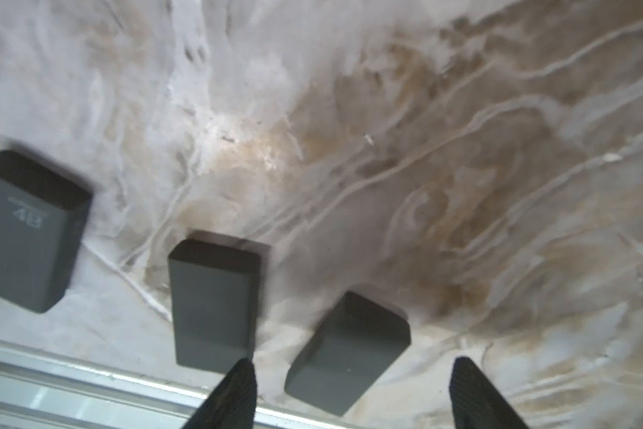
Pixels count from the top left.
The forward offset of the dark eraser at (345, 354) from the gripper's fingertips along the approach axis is 0.8 cm.
